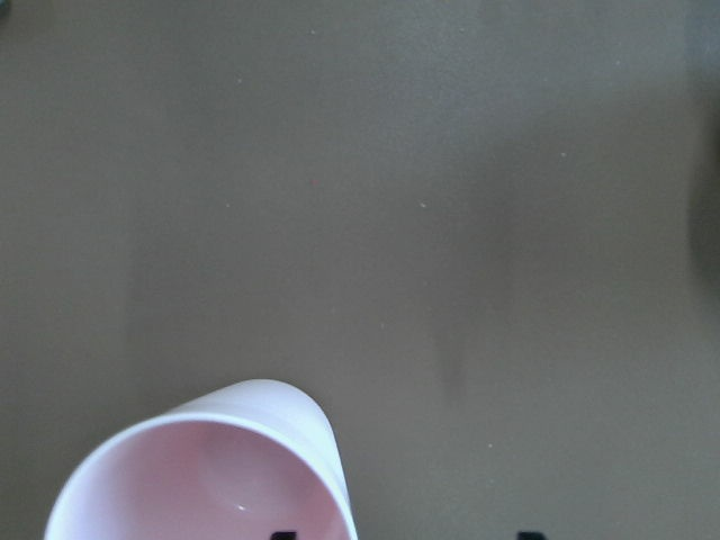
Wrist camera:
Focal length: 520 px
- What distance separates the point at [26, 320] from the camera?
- about 20.8cm
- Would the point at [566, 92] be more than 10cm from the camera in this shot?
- yes
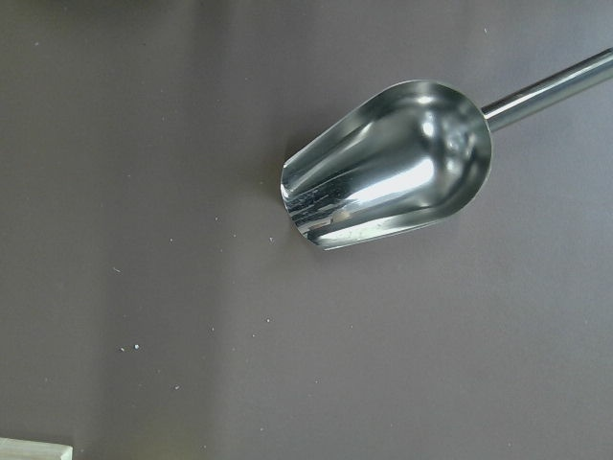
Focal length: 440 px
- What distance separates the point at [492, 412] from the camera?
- about 35.2cm
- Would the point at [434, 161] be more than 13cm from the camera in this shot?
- yes
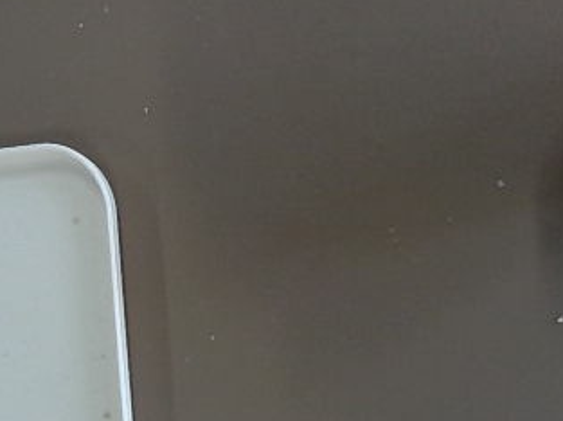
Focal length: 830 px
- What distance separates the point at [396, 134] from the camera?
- about 35.7cm
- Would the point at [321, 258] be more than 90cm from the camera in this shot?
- no
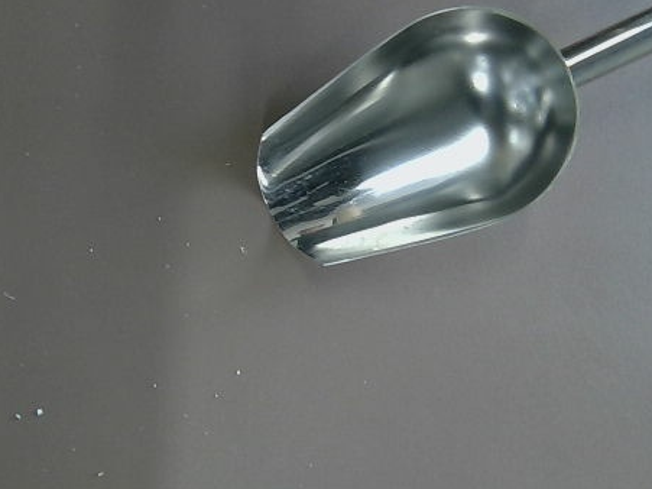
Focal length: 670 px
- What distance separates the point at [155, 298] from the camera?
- about 33.3cm
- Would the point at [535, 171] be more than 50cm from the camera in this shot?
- no
